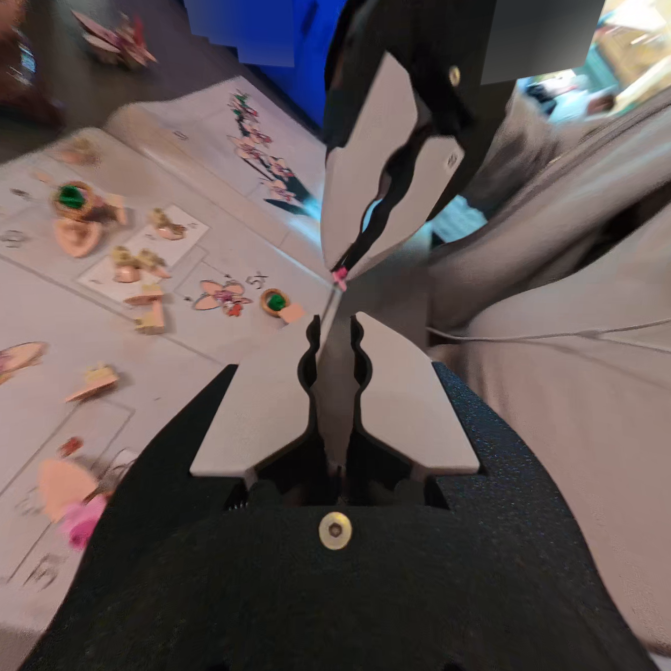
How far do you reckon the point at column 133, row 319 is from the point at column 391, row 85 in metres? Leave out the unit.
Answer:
0.16
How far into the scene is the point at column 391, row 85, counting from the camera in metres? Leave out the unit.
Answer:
0.12
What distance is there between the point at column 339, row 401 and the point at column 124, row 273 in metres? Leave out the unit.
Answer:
0.13
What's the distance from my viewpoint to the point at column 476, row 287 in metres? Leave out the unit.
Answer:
0.30
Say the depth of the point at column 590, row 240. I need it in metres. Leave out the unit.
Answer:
0.25
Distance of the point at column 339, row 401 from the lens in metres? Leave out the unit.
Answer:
0.18
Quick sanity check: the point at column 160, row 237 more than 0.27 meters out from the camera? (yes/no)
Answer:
No.
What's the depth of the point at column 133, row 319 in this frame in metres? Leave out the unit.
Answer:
0.13
